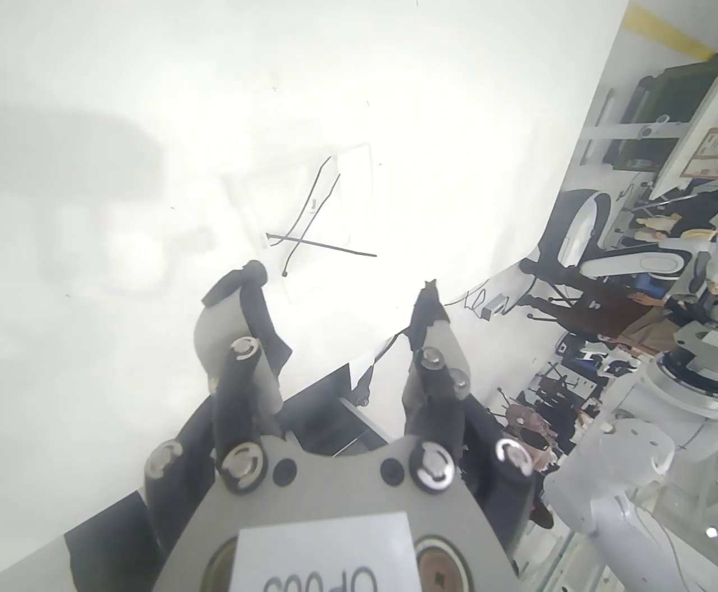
- the spot at (509,379) distance from lens: 377 cm.
- the spot at (601,194) distance from lens: 183 cm.
- the spot at (564,51) distance from lens: 31 cm.
- the spot at (137,55) distance from lens: 13 cm.
- the spot at (442,403) distance from lens: 7 cm.
- the spot at (133,405) distance from lens: 20 cm.
